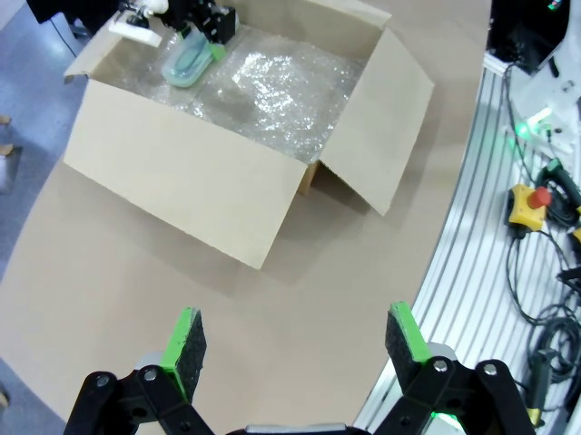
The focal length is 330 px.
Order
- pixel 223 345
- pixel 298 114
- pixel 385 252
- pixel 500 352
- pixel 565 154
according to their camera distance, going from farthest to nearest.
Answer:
pixel 565 154
pixel 500 352
pixel 298 114
pixel 385 252
pixel 223 345

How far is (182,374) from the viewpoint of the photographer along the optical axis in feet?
0.352

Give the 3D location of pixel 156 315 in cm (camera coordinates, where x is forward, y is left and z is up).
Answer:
(40.4, 17.8, -12.5)

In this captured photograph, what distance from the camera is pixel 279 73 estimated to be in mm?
483

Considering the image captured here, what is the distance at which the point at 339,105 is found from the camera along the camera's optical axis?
46.9cm

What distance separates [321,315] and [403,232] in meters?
0.160

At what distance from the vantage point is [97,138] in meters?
0.384

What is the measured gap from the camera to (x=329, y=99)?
1.549ft

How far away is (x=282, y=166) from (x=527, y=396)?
2.191 feet

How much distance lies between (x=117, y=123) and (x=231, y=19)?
0.215 m

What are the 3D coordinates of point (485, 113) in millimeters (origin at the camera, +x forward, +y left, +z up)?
(658, -464, 259)

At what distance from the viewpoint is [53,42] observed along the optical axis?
163.9cm

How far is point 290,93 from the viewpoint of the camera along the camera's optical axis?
47.4 cm

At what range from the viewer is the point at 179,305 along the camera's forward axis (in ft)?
1.339

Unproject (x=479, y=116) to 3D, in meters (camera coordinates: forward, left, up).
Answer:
(0.655, -0.444, 0.248)

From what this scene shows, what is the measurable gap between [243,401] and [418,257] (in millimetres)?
304

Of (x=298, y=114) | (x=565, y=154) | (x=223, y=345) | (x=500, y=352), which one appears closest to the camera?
(x=223, y=345)

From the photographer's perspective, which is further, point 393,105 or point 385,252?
point 385,252

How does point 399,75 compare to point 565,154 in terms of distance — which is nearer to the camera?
point 399,75

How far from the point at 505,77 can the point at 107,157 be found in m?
0.919

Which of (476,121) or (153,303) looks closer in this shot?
(153,303)

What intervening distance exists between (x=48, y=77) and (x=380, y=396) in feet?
7.812

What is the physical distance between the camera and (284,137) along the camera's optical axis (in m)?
0.455
